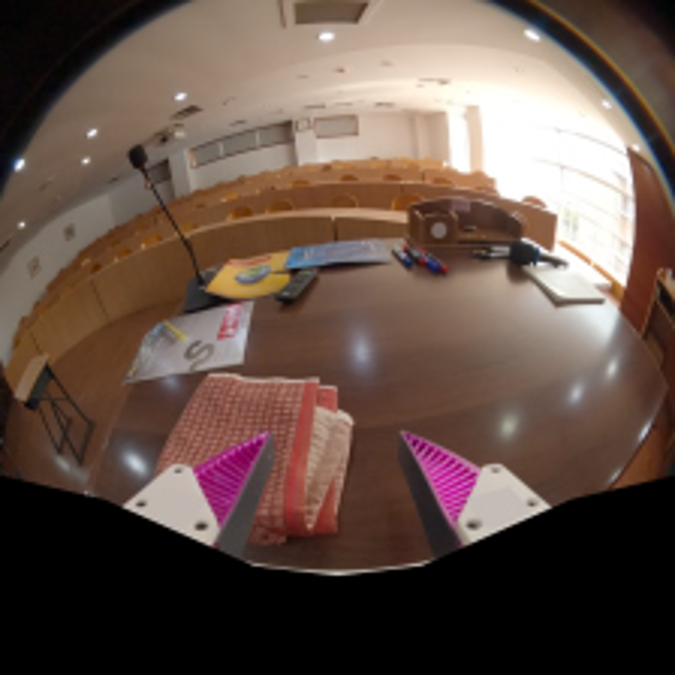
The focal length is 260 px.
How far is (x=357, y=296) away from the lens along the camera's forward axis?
1.745ft

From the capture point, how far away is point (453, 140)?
4.615 m

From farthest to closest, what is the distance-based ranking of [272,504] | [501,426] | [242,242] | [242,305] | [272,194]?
[272,194] > [242,242] > [242,305] > [501,426] > [272,504]

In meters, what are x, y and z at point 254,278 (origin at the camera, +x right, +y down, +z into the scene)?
(-0.217, -0.151, 0.654)

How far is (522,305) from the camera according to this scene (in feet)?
1.483

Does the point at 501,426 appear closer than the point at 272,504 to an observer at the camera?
No

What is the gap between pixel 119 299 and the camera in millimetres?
2576

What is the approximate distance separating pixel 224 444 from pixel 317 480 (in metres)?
0.108

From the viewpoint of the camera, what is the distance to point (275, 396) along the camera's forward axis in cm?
30.1

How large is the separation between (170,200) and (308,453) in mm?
8473

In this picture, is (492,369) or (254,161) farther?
(254,161)

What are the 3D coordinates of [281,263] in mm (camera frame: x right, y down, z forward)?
(-157, -204, 708)

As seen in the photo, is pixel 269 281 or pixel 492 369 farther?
pixel 269 281

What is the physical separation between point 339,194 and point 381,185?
562 millimetres

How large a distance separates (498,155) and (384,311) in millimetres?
5720

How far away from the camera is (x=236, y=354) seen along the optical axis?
1.386 ft

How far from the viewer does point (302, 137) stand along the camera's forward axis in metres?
5.378

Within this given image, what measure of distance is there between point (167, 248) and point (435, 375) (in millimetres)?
3111

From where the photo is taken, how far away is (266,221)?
7.109 ft

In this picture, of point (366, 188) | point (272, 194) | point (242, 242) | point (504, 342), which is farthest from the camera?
point (272, 194)

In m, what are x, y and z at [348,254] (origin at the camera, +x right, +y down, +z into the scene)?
(0.028, -0.227, 0.709)

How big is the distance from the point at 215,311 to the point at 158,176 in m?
8.372

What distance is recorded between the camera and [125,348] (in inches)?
84.62
